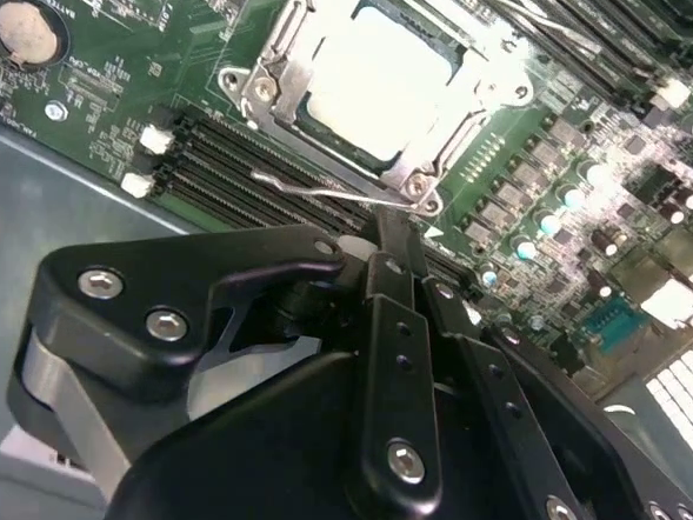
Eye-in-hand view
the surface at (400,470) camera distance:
62 mm
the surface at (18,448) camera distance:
107 mm
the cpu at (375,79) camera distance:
168 mm
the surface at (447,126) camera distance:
178 mm
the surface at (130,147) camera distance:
191 mm
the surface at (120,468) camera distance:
62 mm
